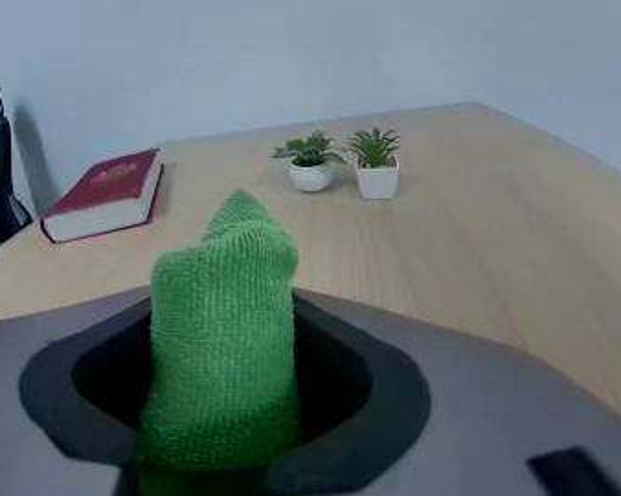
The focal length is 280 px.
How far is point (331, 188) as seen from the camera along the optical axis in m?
0.415

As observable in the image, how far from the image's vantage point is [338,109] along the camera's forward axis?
2.540 feet

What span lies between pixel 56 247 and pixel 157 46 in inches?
30.12

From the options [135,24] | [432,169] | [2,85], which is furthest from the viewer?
[2,85]

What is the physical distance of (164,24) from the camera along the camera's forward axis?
61.4 cm

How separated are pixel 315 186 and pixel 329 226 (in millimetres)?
82

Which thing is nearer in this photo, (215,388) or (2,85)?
(215,388)

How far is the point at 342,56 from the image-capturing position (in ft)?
2.241

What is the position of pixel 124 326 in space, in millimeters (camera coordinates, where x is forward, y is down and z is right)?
(72, 26, -51)

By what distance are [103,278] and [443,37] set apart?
3.130ft

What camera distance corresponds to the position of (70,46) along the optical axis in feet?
2.081

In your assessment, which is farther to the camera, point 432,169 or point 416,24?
point 416,24

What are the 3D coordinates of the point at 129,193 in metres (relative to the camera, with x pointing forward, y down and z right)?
(0.339, -0.065, -0.255)

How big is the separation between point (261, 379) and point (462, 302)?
20.3 cm

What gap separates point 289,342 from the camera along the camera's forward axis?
0.096 meters

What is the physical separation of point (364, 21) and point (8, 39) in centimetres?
167.2

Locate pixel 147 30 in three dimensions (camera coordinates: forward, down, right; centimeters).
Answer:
(62.2, -70.5, -51.7)

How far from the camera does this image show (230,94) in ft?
2.482

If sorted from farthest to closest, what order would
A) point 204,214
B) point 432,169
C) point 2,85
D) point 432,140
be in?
point 2,85 > point 432,140 > point 432,169 > point 204,214

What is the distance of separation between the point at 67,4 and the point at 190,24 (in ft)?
2.031

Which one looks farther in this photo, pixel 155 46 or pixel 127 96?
pixel 127 96

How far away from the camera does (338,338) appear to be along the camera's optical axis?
0.277 ft

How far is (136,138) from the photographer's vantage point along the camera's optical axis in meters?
0.867
